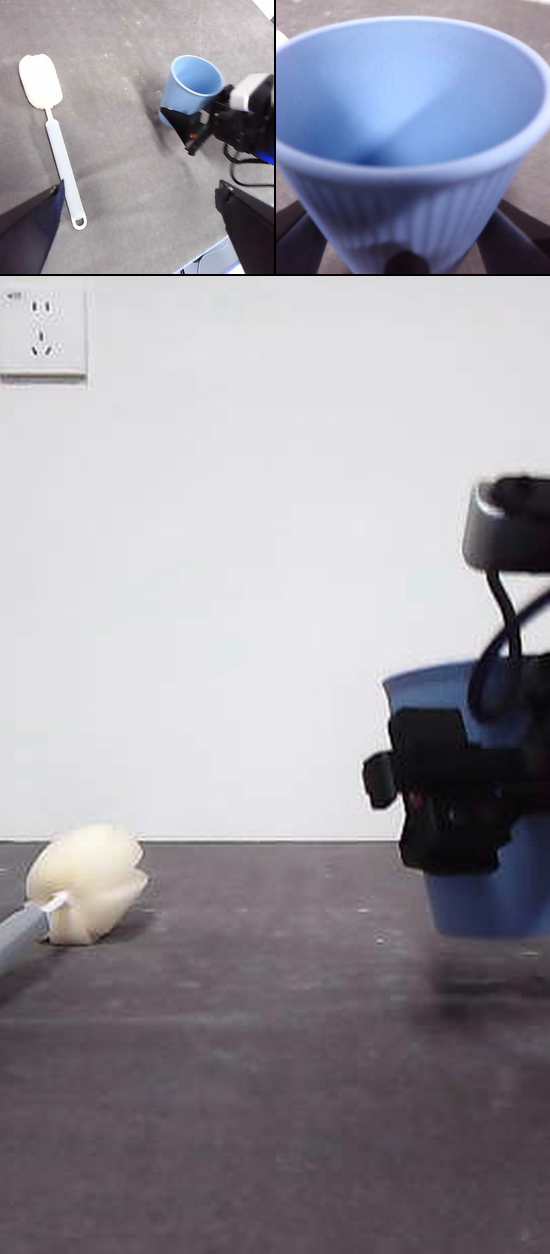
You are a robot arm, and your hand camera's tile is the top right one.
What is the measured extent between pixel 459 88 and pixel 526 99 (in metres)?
0.03

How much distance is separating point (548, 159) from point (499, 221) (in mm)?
178

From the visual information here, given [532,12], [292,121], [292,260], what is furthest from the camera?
[532,12]

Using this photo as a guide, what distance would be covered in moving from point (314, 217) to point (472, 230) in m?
0.04

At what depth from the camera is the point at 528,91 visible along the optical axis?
76mm

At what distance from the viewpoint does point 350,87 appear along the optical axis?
0.11 meters

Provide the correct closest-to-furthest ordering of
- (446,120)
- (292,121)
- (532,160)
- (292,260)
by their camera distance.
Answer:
(292,260), (292,121), (446,120), (532,160)

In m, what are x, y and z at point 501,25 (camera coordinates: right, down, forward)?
(0.149, -0.189, 0.443)

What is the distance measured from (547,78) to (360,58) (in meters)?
0.07

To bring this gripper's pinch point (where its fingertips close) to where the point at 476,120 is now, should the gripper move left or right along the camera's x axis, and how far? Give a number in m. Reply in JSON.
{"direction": "right", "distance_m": 0.030}

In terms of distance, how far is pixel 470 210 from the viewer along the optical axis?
63mm

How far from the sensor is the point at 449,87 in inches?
4.21

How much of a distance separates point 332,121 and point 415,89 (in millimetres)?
38

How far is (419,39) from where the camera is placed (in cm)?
10.2

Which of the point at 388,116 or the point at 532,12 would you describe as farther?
the point at 532,12

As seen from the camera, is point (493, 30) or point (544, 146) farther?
point (544, 146)

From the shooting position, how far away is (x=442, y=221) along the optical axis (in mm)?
62

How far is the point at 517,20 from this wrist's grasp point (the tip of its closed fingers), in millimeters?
443

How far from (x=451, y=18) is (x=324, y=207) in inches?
18.21

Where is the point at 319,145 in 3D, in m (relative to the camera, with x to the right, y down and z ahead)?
(-0.037, 0.003, 0.101)

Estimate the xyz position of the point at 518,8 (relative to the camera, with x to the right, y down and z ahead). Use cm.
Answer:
(20.1, -24.6, 50.3)

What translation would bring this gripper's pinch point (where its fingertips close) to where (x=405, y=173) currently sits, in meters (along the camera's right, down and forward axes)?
(0.004, -0.018, -0.084)

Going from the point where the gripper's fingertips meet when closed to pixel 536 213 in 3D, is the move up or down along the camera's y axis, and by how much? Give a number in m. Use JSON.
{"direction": "down", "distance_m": 0.032}

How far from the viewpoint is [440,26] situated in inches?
3.83

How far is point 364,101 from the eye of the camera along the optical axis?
0.367ft

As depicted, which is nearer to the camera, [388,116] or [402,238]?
[402,238]

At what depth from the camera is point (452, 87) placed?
10.6cm
